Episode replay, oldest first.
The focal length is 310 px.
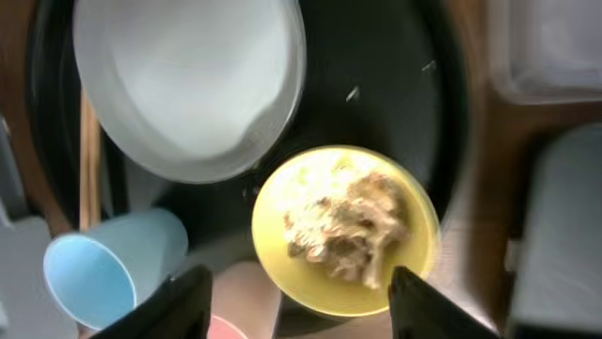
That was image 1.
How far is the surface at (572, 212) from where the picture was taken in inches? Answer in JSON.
{"value_in": 8.2}

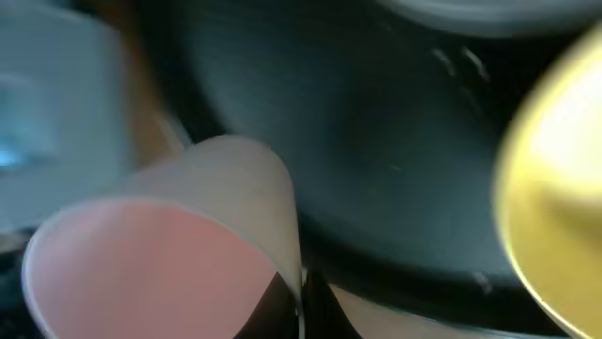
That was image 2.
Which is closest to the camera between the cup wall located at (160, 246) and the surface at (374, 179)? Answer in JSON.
{"value": "cup wall located at (160, 246)"}

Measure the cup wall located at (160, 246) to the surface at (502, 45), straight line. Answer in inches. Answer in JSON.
{"value_in": 6.1}

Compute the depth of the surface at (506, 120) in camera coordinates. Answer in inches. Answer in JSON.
{"value_in": 5.0}

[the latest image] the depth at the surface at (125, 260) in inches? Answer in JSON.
{"value_in": 4.2}

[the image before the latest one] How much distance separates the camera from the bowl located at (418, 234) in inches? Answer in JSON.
{"value_in": 7.9}

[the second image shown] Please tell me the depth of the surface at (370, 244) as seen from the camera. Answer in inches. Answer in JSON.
{"value_in": 7.1}

